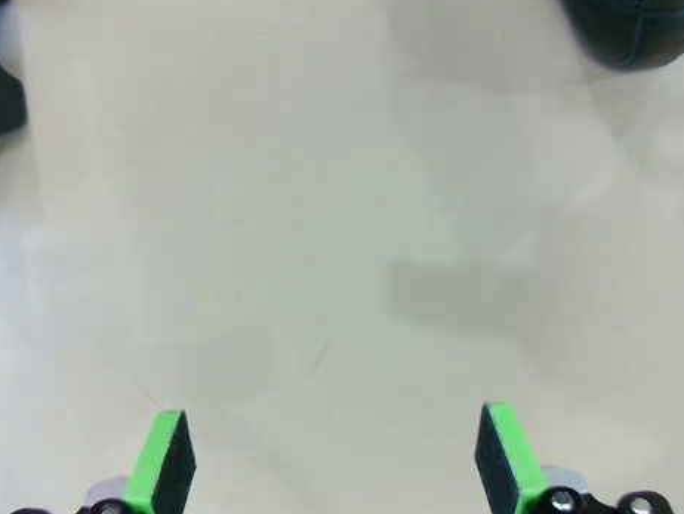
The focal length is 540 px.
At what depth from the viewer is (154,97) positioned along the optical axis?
331 millimetres

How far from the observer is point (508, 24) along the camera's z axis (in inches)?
10.08

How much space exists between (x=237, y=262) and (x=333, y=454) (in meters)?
0.137

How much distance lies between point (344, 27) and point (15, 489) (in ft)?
1.832

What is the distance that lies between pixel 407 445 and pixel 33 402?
13.64 inches

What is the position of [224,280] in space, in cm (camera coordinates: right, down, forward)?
(-7.5, 1.5, 33.6)

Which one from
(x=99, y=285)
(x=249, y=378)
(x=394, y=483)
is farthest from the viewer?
(x=99, y=285)

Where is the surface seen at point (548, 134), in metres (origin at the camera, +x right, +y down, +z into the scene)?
(0.107, -0.064, 0.260)

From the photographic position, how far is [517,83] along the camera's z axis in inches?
10.25

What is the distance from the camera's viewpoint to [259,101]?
0.308 m

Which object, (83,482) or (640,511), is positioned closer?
(640,511)

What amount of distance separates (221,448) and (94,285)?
15.4 centimetres

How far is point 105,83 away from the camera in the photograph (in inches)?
13.50

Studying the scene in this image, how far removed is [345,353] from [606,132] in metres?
0.193

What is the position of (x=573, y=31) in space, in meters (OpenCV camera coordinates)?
(0.121, -0.117, 0.246)

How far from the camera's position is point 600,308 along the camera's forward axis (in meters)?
0.265

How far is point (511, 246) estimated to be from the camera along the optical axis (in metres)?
0.276

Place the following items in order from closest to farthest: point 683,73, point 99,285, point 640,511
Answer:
point 640,511 < point 683,73 < point 99,285

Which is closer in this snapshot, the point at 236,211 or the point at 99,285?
the point at 236,211

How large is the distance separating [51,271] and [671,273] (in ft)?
1.421

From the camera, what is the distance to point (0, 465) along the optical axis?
18.74 inches

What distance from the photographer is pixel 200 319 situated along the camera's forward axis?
0.347m
